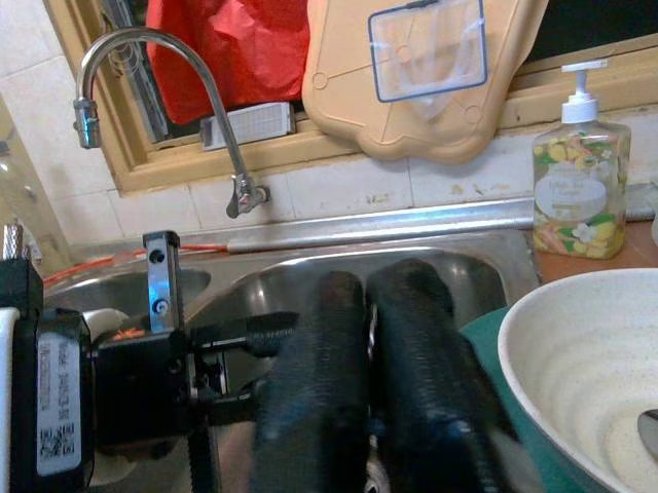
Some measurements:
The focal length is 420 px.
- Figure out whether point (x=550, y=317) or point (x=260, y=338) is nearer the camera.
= point (x=260, y=338)
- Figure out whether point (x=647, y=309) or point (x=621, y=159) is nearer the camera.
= point (x=647, y=309)
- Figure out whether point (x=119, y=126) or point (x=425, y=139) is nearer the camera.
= point (x=425, y=139)
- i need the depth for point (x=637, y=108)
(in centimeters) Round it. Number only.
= 46
